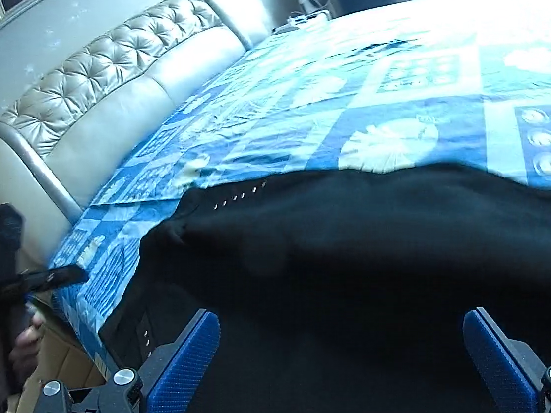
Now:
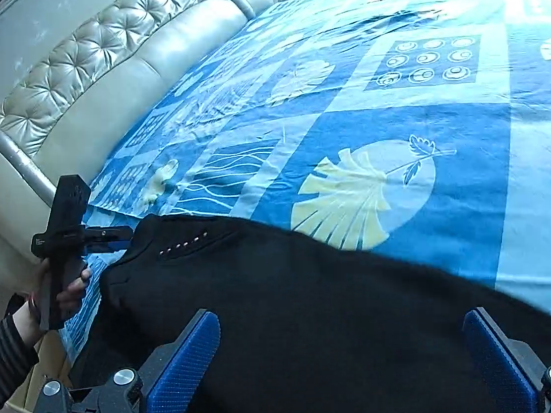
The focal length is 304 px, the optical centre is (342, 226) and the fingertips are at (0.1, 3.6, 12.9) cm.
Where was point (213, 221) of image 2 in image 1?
[268, 178]
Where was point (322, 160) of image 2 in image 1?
[354, 133]
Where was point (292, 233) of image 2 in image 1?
[345, 169]
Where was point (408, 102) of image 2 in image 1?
[411, 98]
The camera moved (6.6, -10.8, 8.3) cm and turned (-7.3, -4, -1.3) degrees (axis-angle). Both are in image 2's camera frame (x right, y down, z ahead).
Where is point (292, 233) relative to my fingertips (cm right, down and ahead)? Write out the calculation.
In image 1: (345, 169)
Lens distortion: small
With the camera's turn undone = (345, 169) rotated by (7.3, 4, 1.3) degrees = (369, 128)
Parallax in y = 128 - 233 = -105 px
Pixels from centre = 128 - 226 = -98 px
Depth = (focal length · move down - pixels from centre · move ahead) / parallax = (304 · (-10.8) - (-98) · 8.3) / (-105) = (-3283.2 - (-813.4)) / (-105) = -2469.8 / (-105) = 23.5 cm
Right of the camera = (x - centre x) · depth / focal length = (292 - 342) · 23.5 / 304 = -3.9 cm
Down from the camera = (y - centre y) · depth / focal length = (233 - 226) · 23.5 / 304 = 0.5 cm
Offset = (right, down, depth) - fingertips = (-3.9, 0.5, 23.5) - (0.1, 3.6, 12.9) = (-4.0, -3.1, 10.6) cm
Would the fingertips close on that exact spot? no
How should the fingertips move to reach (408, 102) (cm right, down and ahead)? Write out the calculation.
In image 1: (411, 98)
Lens distortion: too large to triangulate
Depth by eye ≈ 29.3 cm
Right of the camera ≈ 6.9 cm
Down from the camera ≈ -12.8 cm
Offset = (right, down, depth) - fingertips = (6.9, -12.8, 29.3) - (0.1, 3.6, 12.9) = (6.8, -16.4, 16.4) cm
Would the fingertips close on that exact spot? no
